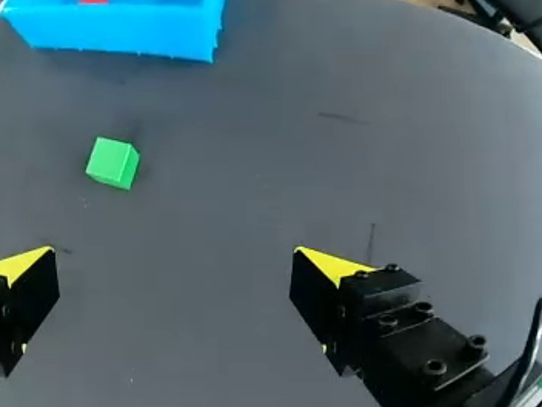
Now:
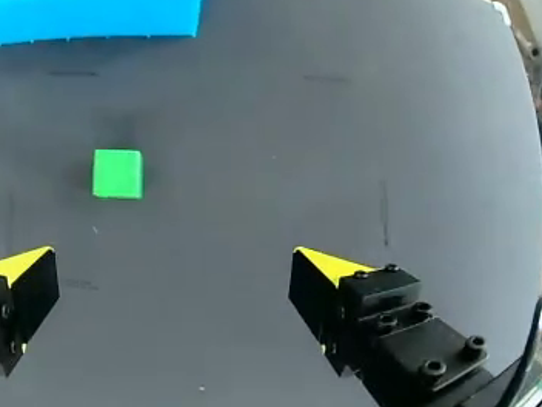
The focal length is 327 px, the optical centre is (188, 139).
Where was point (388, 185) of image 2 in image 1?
[382, 234]
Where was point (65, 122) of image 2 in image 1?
[90, 118]
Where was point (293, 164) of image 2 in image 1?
[278, 190]
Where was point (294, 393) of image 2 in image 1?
out of view
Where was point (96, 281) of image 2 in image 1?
[75, 252]
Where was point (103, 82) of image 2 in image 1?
[128, 91]
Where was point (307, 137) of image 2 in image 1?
[299, 168]
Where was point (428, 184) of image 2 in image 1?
[432, 242]
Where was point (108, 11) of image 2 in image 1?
[137, 30]
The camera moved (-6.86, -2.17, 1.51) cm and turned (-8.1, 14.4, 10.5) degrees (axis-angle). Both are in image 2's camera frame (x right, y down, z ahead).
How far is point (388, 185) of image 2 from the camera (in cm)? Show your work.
Same point in image 1: (382, 234)
Lens distortion: too large to triangulate
Depth ≈ 23.4 cm
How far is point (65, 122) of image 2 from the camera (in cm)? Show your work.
Same point in image 1: (90, 118)
Lens distortion: too large to triangulate
Depth ≈ 23.5 cm
